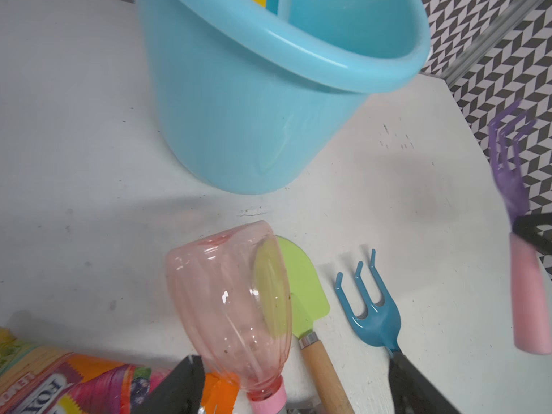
Query: Along the viewing direction, how far away is the surface at (246,370)? Reply in plain English.
Result: The scene depth at the surface at (246,370) is 17.0 cm.
Query: How much larger is the depth of the surface at (339,32) than that of the surface at (215,302)? Reply in plain English.
Result: The offset in depth of the surface at (339,32) relative to the surface at (215,302) is 9.0 cm.
Query: How far away from the viewer does the surface at (381,208) sit? Reply in plain English.
Result: Relative to the camera, the surface at (381,208) sits at a depth of 36.3 cm.
Query: Camera distance of the surface at (263,184)? Reply in plain English.
Result: The distance from the camera to the surface at (263,184) comes out to 25.4 cm.
Query: Which sits closer to the camera, the surface at (114,181) or the surface at (216,398), in this frame? Reply in plain English.
Result: Looking at the surface at (114,181) and the surface at (216,398), what sits nearer the lens is the surface at (216,398).
Query: How far do you reckon the surface at (114,181) is from the surface at (339,32)? Reply in plain English.
Result: The distance of the surface at (114,181) from the surface at (339,32) is about 26.1 cm.
Query: Say how far the surface at (216,398) is from the surface at (263,184). Reply in plain English.
Result: In the real scene, the surface at (216,398) and the surface at (263,184) are separated by 17.9 cm, point to point.
